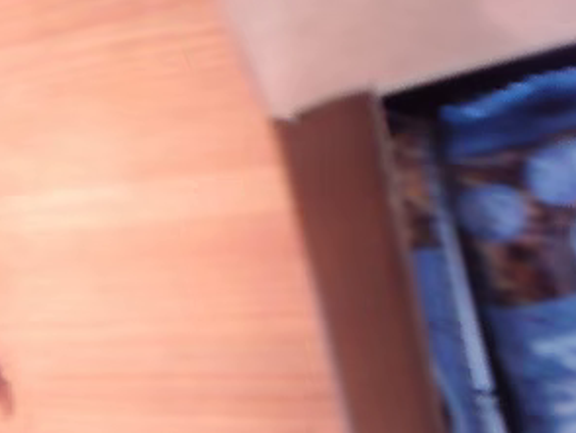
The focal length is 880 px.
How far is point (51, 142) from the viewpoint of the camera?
0.902 feet

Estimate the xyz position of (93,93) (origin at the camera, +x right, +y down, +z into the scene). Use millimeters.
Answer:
(-59, -37, 268)

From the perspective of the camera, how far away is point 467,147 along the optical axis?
172mm

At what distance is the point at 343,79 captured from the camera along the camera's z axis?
0.154 m

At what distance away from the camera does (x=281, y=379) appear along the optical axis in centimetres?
26.3

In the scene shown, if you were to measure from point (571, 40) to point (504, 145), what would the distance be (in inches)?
1.16

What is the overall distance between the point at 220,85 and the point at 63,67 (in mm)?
52

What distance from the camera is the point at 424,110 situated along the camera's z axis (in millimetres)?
174

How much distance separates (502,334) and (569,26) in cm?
6.1

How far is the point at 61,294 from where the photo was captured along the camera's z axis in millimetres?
282

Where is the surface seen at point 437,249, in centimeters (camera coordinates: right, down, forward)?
(2.9, 0.7, 17.7)

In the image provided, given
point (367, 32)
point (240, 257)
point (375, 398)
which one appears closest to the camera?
point (367, 32)

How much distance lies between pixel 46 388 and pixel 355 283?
158 millimetres

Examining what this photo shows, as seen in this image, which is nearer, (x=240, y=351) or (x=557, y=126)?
(x=557, y=126)

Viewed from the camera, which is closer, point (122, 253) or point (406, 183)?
point (406, 183)

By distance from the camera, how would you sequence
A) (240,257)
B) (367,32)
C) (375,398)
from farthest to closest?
(240,257), (375,398), (367,32)

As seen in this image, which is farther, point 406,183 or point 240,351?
point 240,351

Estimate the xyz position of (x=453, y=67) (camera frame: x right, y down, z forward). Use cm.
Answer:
(2.6, -2.4, 15.0)

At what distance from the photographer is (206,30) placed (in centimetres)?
25.4

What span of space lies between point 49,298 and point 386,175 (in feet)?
0.494

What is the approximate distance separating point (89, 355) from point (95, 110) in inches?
3.10

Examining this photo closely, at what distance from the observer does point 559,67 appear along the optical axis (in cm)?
16.6

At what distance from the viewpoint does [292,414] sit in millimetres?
263
